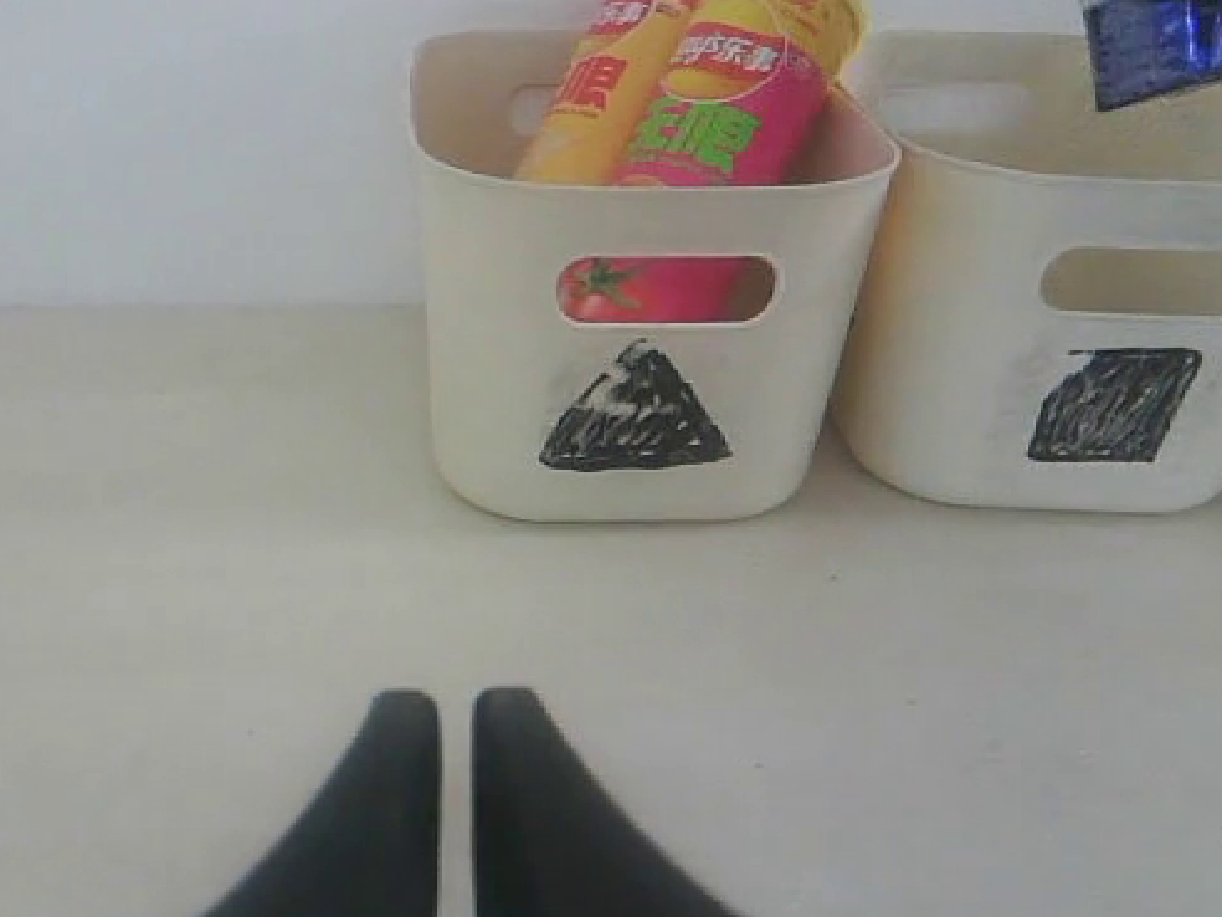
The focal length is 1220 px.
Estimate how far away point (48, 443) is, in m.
0.547
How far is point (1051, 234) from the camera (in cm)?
42.7
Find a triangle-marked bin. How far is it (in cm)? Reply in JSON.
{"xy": [567, 418], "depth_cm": 45.9}
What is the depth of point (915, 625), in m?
0.445
